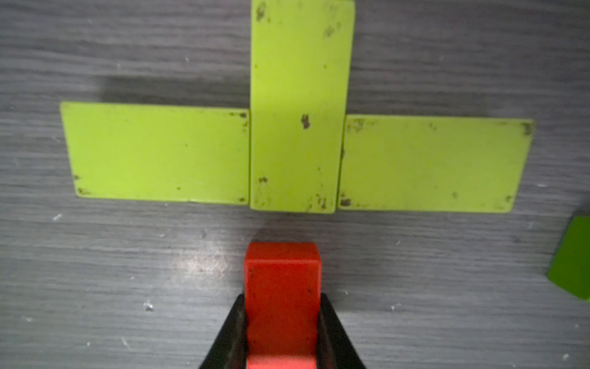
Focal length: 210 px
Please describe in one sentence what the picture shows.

A gripper with dark fingers holds a red block over a grey, wood-grained surface, on which three yellow-green rectangular blocks are arranged together and a green object is partly visible at the right edge.

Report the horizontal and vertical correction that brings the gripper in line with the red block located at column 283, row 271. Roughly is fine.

left: 0 centimeters, up: 3 centimeters

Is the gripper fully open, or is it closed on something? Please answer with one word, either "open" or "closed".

Closed

